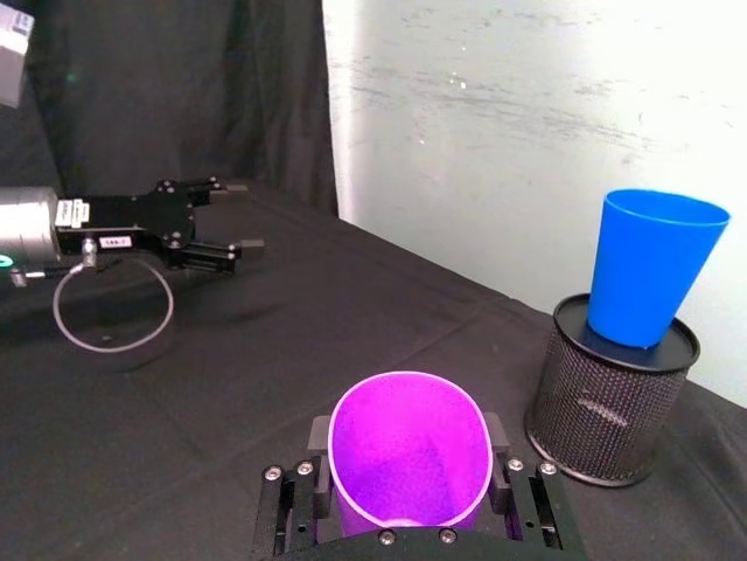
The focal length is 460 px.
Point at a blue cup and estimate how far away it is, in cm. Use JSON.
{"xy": [657, 236], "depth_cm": 23.3}
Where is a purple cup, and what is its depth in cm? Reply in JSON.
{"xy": [411, 452], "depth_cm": 17.2}
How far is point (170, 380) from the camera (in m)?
0.37
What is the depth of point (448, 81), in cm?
82.6
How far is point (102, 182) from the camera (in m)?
0.79
